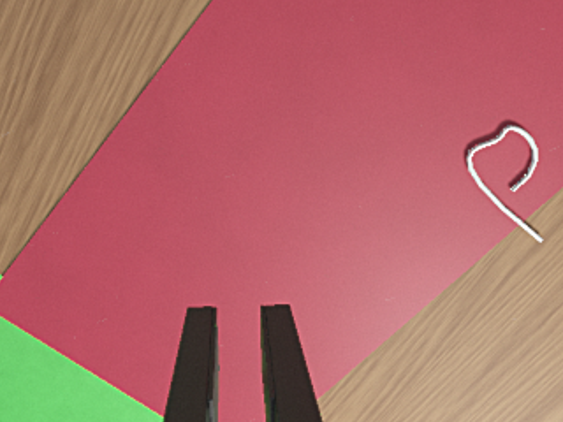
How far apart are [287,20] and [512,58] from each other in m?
0.15

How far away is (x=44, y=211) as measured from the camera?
0.36 metres

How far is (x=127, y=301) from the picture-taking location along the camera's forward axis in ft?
1.31

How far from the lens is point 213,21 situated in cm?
32.0

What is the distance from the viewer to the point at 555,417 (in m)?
0.48

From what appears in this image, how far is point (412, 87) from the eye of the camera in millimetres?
349

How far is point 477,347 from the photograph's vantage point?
443 millimetres

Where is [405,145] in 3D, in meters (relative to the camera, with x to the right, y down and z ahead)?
(0.084, -0.046, 0.365)

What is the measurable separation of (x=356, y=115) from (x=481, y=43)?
8.9 centimetres

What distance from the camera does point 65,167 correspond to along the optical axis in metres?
0.35

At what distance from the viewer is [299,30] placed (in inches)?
12.89

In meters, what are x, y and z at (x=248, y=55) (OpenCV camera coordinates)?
(-0.022, -0.101, 0.331)

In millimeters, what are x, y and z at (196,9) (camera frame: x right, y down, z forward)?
(-54, -128, 317)

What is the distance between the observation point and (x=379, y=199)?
1.248 ft
